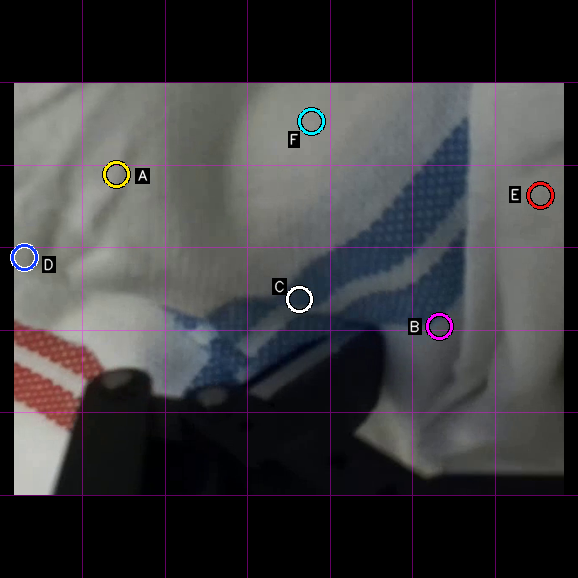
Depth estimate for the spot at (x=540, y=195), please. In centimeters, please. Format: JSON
{"estimate_cm": 12.4}
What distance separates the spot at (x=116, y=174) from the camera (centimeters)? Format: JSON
{"estimate_cm": 12.7}
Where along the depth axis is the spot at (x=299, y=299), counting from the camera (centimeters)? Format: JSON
{"estimate_cm": 14.0}
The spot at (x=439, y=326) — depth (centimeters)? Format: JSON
{"estimate_cm": 13.7}
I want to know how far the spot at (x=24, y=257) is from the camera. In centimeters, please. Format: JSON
{"estimate_cm": 13.5}
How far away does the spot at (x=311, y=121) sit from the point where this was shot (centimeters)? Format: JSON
{"estimate_cm": 12.6}
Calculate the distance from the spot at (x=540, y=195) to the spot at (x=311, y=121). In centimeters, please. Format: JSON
{"estimate_cm": 5.0}
